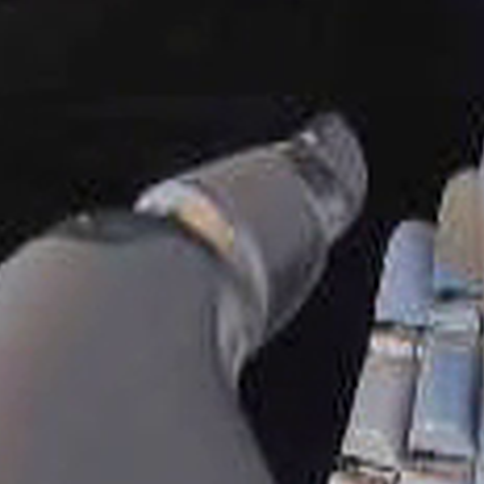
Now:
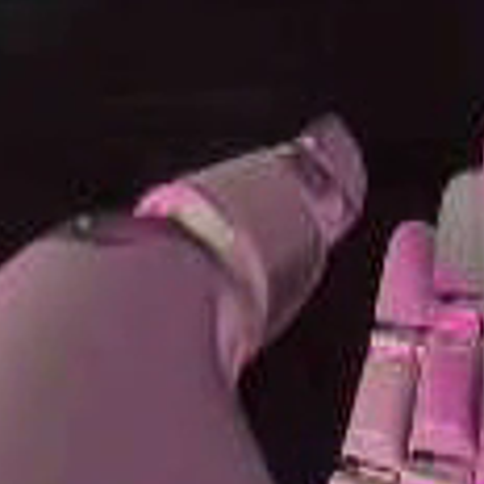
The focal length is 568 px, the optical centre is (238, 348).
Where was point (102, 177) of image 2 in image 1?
[100, 176]
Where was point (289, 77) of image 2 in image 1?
[291, 79]
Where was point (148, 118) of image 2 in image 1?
[149, 120]
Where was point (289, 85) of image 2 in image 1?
[291, 88]
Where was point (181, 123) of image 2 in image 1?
[182, 125]
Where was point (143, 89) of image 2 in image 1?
[144, 91]
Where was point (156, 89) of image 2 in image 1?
[157, 91]
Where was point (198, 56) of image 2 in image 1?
[199, 58]
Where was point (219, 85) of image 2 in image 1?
[220, 87]
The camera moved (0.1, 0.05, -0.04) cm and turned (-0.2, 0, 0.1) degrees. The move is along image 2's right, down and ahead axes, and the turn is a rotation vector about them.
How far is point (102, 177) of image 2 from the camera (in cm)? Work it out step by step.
Match in image 1: (100, 176)
Lens distortion: too large to triangulate
Depth ≈ 68.0 cm
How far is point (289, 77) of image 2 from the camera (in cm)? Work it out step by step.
Match in image 1: (291, 79)
Lens distortion: too large to triangulate
Depth ≈ 66.3 cm
